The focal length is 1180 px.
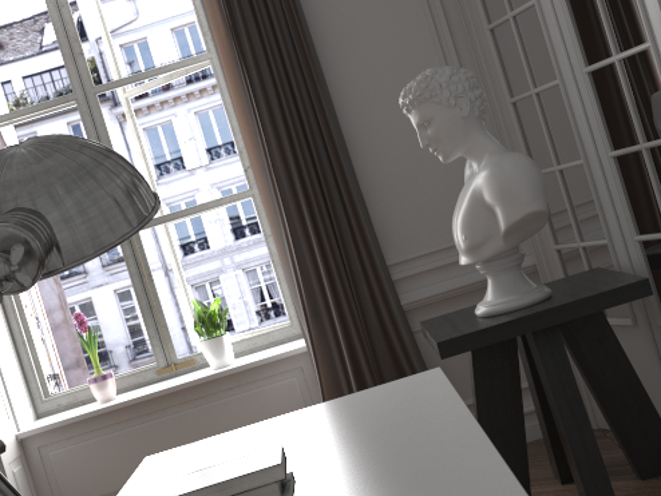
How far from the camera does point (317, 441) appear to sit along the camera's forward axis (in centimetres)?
290

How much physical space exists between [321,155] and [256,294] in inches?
151

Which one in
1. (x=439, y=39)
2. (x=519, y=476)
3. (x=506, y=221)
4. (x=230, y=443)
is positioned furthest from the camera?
(x=439, y=39)

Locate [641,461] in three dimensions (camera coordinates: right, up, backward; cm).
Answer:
(114, -78, -433)

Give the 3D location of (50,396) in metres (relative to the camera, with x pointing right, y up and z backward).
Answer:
(-1.47, -0.78, -6.25)

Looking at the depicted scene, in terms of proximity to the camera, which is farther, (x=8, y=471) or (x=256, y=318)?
(x=256, y=318)

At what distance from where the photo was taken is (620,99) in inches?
169

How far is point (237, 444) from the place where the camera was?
321 centimetres

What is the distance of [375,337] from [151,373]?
140 cm

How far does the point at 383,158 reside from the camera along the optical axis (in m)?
5.41

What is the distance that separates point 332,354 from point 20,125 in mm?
4460

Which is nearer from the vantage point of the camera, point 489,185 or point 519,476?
point 489,185

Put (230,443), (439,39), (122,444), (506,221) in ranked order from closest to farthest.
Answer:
1. (230,443)
2. (506,221)
3. (439,39)
4. (122,444)

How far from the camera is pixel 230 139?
352 inches

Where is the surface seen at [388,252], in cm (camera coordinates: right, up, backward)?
(27, -2, -542)

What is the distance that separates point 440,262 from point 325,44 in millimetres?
1128

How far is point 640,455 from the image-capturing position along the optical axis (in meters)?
4.33

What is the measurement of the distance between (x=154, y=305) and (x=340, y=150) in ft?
4.63

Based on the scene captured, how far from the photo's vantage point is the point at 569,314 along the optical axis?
3983 mm

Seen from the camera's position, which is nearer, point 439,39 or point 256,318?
point 439,39

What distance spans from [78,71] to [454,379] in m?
2.48

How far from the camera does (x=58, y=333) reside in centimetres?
887

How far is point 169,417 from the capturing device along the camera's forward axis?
5.80 m
